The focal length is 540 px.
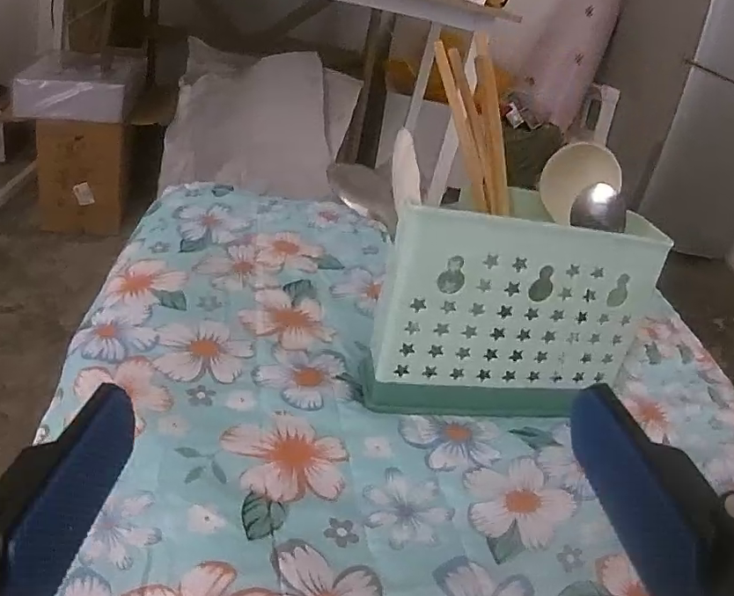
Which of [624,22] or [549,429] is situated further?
[624,22]

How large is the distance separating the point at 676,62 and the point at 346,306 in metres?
1.80

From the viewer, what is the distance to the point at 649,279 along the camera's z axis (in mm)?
322

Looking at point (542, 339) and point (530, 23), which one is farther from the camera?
point (530, 23)

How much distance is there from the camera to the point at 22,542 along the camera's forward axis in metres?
0.06

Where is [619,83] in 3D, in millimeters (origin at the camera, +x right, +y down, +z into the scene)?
(1041, -847, 1915)

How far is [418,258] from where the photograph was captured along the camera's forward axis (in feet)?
0.98

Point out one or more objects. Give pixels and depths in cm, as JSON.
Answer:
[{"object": "tabletop", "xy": [259, 444], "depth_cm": 29.3}, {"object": "mint caddy", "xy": [514, 308], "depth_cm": 32.2}, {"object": "chopsticks", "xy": [474, 132], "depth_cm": 27.4}]

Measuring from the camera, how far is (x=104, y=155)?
1125 mm

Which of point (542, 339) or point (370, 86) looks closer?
point (542, 339)

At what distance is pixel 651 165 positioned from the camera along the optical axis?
1733 millimetres

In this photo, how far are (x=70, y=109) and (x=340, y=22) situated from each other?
1.09 metres

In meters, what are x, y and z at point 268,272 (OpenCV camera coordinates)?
(-0.080, -0.020, 0.436)

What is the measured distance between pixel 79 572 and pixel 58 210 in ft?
3.98

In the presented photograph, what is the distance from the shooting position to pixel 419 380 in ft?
1.13

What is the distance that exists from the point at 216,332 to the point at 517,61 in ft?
6.98

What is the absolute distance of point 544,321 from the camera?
1.084 ft

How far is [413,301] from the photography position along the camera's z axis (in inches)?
12.37
